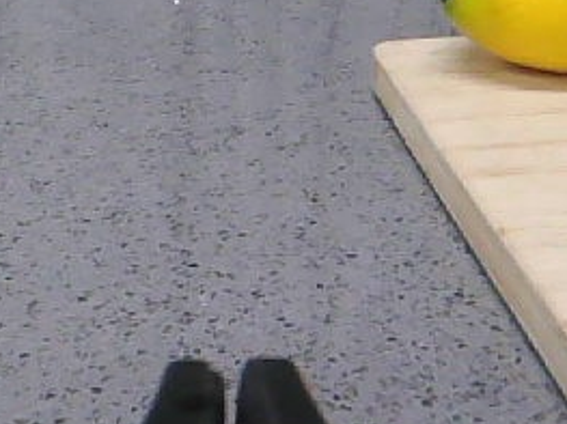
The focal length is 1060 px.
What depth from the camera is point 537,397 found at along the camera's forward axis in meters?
0.255

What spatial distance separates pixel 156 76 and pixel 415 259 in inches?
6.87

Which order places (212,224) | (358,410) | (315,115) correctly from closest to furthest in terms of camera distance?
(358,410) → (212,224) → (315,115)

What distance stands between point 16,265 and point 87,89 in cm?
13.5

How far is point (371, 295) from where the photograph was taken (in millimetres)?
293

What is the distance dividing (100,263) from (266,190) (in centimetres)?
6.5

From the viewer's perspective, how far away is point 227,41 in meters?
0.476

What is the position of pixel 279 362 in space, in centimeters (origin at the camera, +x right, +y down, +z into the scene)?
(0.0, 1.6, 11.1)

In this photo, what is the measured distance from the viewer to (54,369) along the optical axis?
267 millimetres

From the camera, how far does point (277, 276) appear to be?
302mm

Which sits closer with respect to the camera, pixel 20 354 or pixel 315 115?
pixel 20 354

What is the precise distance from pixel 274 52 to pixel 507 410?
245mm

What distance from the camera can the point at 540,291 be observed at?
0.851 ft

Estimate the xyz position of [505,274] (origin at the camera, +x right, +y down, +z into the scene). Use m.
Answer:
(0.057, 0.016, 0.280)

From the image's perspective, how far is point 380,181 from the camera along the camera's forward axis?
0.351 m

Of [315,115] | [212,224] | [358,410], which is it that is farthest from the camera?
[315,115]

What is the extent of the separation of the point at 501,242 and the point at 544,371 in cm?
3.5

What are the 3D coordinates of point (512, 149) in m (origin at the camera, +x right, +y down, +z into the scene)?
(0.069, -0.019, 0.326)

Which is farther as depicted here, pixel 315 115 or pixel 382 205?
pixel 315 115

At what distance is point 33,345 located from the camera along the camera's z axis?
27.5cm

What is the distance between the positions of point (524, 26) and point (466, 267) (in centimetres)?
9.4

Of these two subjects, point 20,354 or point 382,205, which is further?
point 382,205

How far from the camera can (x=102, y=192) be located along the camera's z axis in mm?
348
